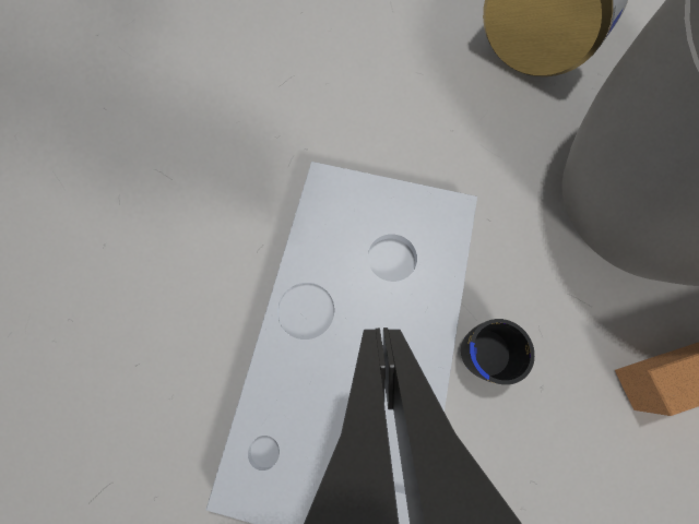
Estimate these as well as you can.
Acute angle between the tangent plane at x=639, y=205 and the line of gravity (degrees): 7
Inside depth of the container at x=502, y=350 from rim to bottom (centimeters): 2.4
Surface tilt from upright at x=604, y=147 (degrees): 8
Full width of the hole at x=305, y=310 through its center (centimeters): 3.5
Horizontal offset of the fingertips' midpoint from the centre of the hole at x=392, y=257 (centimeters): 6.1
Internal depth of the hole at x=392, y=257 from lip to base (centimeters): 0.8
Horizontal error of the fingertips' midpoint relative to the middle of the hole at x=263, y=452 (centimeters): 7.8
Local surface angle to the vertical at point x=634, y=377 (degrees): 0
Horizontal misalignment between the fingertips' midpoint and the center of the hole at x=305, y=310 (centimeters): 4.6
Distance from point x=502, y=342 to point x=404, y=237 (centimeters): 9.0
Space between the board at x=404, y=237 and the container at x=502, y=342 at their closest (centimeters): 0.6
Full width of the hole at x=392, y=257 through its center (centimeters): 3.1
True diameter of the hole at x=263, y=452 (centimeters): 1.7
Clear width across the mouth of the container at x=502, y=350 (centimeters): 3.1
